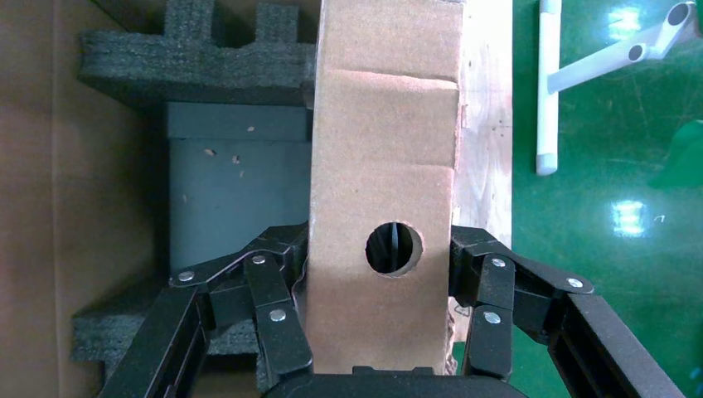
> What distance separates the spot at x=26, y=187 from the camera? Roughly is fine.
approximately 27 cm
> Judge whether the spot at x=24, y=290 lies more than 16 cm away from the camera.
yes
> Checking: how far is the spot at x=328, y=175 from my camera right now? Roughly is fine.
approximately 13 cm
